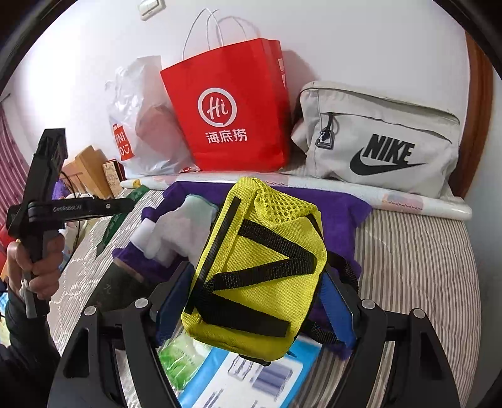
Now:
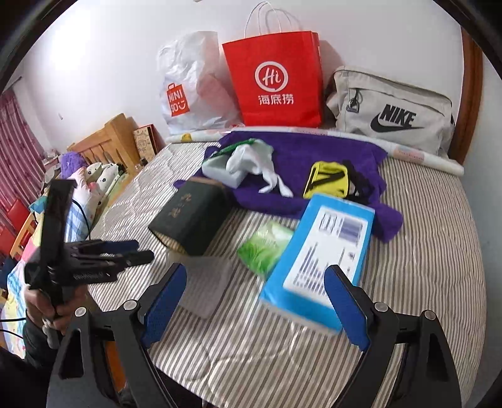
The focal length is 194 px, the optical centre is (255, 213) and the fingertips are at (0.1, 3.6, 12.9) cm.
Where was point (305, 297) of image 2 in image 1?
out of view
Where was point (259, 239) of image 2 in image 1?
[176, 349]
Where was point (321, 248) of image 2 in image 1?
[227, 396]
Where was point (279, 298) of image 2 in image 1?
out of view
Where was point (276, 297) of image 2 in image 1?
out of view
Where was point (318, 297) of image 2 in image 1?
out of view
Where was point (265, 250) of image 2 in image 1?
[181, 364]
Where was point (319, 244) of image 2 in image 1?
[225, 390]
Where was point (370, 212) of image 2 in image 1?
[312, 349]
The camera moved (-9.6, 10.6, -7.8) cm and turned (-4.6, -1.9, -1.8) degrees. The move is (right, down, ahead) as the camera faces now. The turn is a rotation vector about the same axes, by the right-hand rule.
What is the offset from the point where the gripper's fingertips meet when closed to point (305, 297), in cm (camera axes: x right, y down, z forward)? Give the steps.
Match in image 1: out of view, so can't triangulate
Depth ≈ 16.7 cm
Right of the camera ≈ 4.8 cm
Down from the camera ≈ 7.9 cm
Offset = (right, down, depth) - fingertips = (4.8, 7.9, 16.7) - (0.1, 3.6, 12.9) = (4.7, 4.3, 3.8) cm
If I closed now, would that point be between the fingertips? no
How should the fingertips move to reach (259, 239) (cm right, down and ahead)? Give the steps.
Match in image 1: (176, 349)
Lens distortion: too large to triangulate
Depth ≈ 26.5 cm
Right of the camera = (x - centre x) * depth / focal length = (259 - 255) * 26.5 / 194 = 0.5 cm
Down from the camera = (y - centre y) * depth / focal length = (239 - 213) * 26.5 / 194 = 3.6 cm
Offset = (right, down, depth) - fingertips = (0.5, 3.6, 26.5) - (0.1, 3.6, 12.9) = (0.4, 0.0, 13.6) cm
If I closed now, would that point be between the fingertips? no
